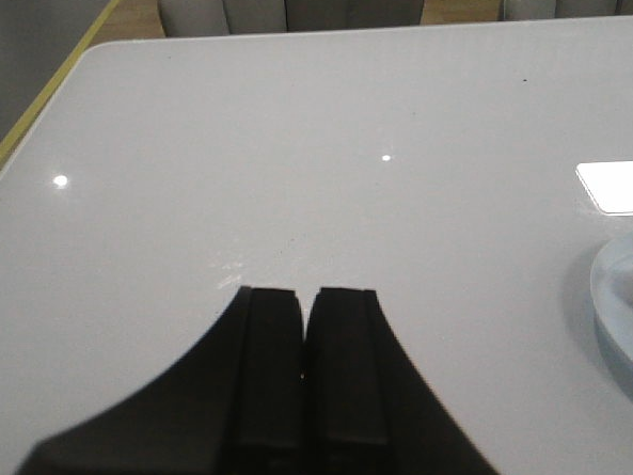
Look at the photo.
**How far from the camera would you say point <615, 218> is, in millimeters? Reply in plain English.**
The range from the camera to point <615, 218> is 488 millimeters.

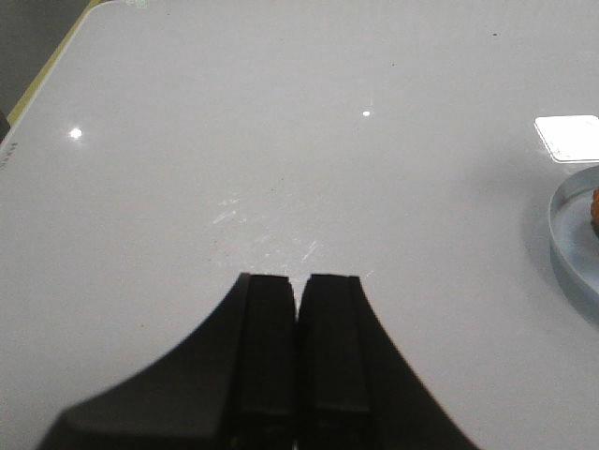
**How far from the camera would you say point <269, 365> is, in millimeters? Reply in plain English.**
The range from the camera to point <269, 365> is 80 millimeters.

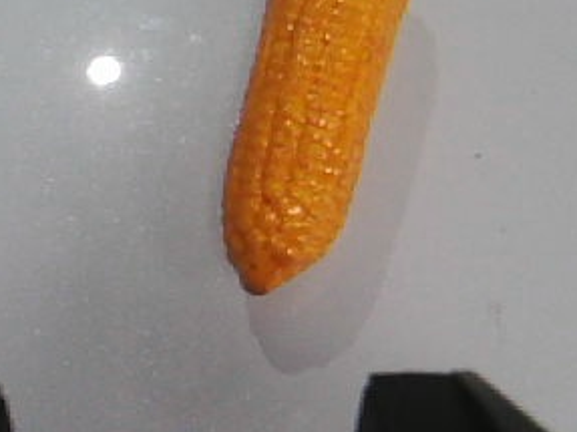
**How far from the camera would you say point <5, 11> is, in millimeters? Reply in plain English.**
The range from the camera to point <5, 11> is 354 millimeters.

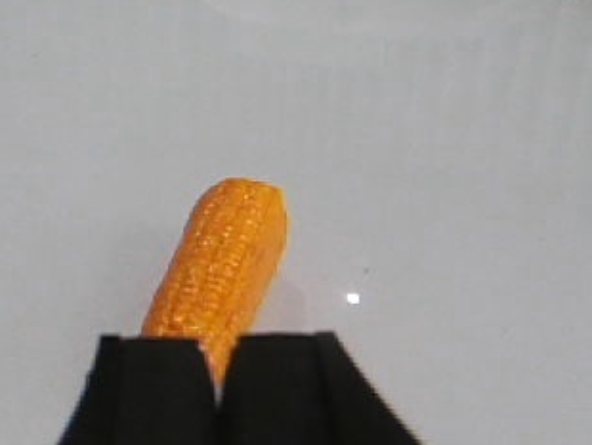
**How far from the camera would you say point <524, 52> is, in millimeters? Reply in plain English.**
The range from the camera to point <524, 52> is 738 millimeters.

